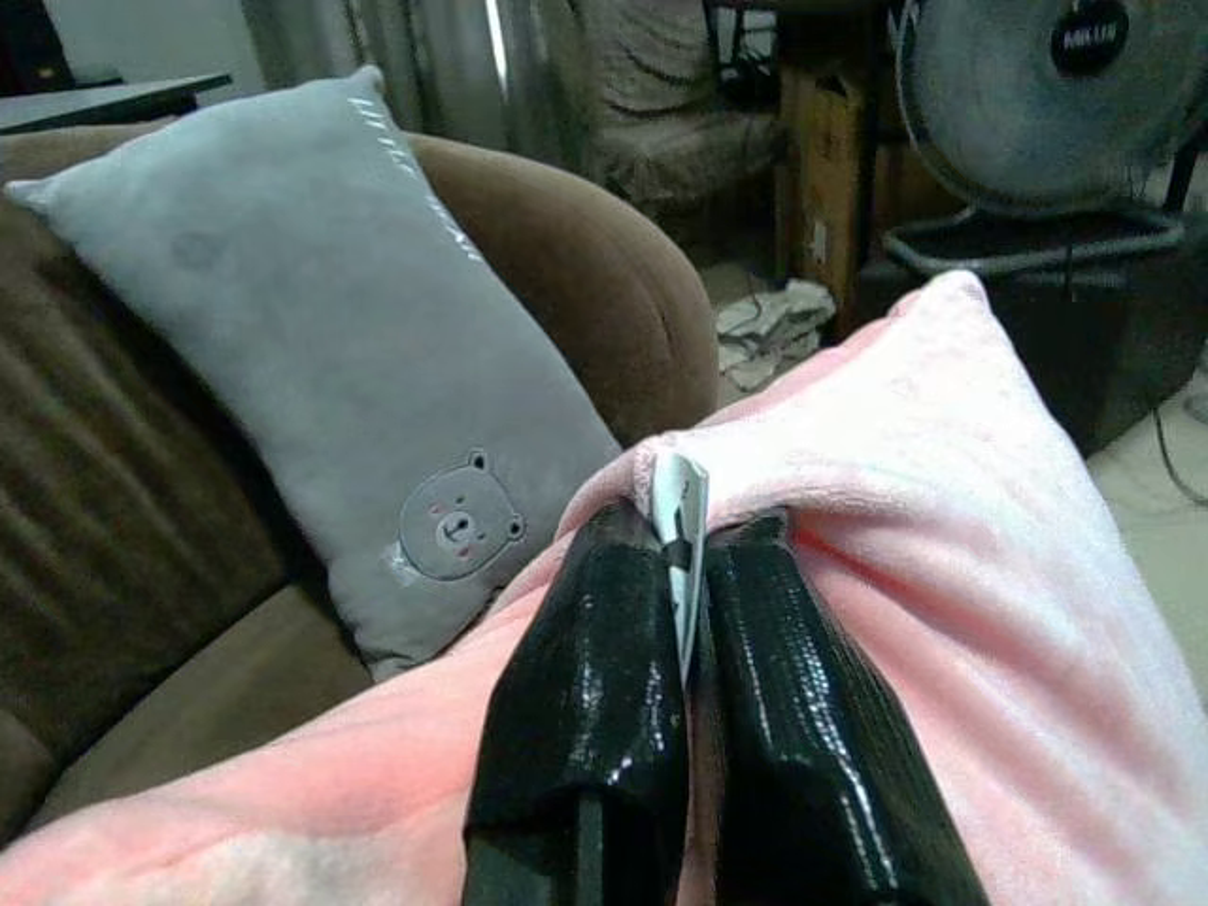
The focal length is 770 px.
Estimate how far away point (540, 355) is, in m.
0.602
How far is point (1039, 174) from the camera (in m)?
1.157
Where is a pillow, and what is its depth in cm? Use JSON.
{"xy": [274, 231], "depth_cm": 50.9}
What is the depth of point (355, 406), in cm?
51.6
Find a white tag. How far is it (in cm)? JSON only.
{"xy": [682, 482], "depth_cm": 9.0}
